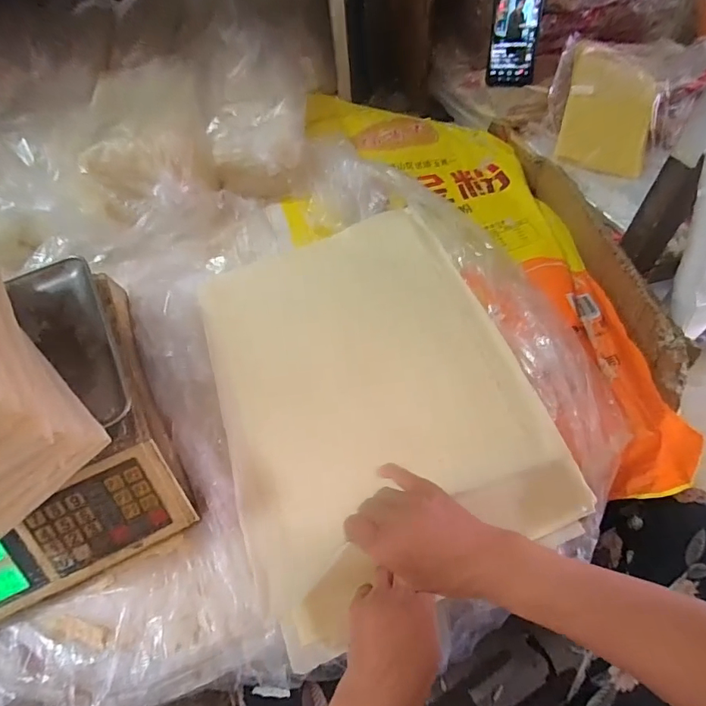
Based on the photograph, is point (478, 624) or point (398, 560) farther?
point (478, 624)

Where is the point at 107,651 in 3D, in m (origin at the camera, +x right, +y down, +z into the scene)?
(-0.222, 0.273, 0.400)

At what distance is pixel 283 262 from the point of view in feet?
2.137

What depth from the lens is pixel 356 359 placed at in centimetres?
58.8

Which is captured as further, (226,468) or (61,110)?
(61,110)

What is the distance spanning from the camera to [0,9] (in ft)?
2.938

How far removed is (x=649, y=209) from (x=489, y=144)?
13.17 inches

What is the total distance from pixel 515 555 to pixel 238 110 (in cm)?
61.8

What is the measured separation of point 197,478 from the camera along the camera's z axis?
46.1 cm

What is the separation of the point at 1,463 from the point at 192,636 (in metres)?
0.223

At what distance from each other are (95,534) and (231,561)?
0.129 metres

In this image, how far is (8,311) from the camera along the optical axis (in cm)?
43.4

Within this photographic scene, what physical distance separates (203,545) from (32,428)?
0.190 meters

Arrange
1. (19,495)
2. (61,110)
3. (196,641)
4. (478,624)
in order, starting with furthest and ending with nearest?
(61,110) > (478,624) > (196,641) > (19,495)

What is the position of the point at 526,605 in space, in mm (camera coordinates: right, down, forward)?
(120, 175, 283)

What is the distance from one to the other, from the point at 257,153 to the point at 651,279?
55.5 cm

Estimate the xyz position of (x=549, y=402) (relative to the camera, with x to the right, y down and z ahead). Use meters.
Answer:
(0.233, 0.060, 0.495)

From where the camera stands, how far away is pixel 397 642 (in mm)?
329

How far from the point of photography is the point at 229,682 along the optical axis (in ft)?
1.301

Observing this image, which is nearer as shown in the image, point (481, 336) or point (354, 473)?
point (354, 473)

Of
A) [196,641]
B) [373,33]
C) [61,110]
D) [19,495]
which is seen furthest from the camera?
[373,33]

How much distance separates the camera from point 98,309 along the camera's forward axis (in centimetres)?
48.4

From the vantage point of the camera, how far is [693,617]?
0.854 feet
